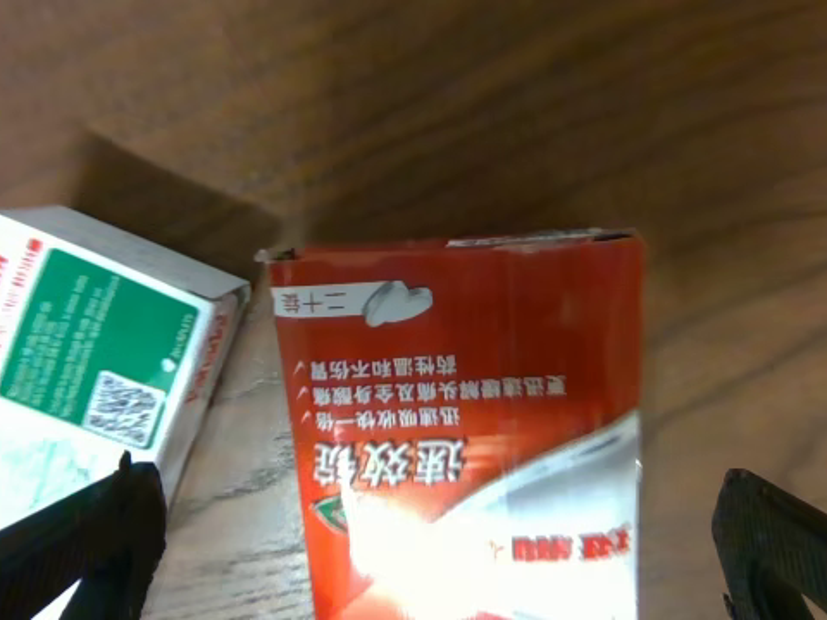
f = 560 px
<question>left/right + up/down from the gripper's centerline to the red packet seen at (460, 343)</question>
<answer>right by 0.2 in, up by 0.9 in</answer>
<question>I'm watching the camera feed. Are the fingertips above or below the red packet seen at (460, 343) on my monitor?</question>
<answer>below</answer>
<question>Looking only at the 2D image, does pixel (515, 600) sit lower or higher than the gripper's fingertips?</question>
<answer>lower</answer>
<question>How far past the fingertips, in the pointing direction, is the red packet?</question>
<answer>0.7 in</answer>
